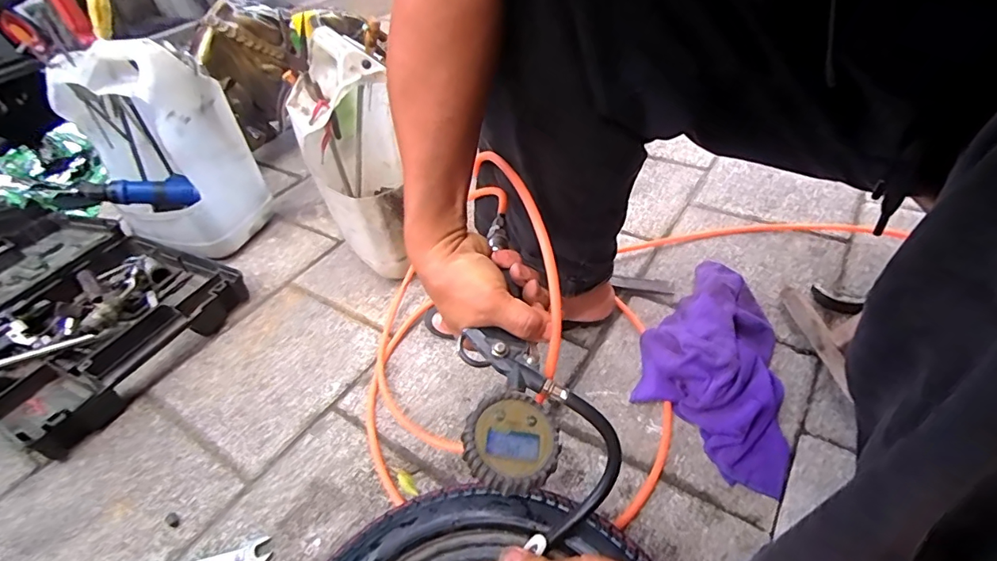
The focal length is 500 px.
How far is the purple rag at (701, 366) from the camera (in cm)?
62.4
